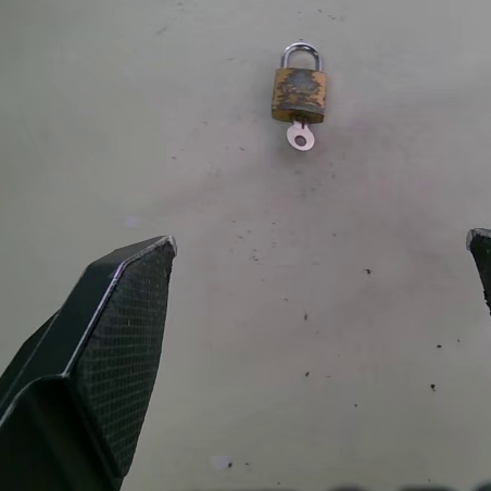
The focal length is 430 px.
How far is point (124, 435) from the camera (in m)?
0.069
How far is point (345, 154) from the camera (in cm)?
19.0
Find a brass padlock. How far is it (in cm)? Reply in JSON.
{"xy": [299, 102], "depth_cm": 18.4}
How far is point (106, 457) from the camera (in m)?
0.065
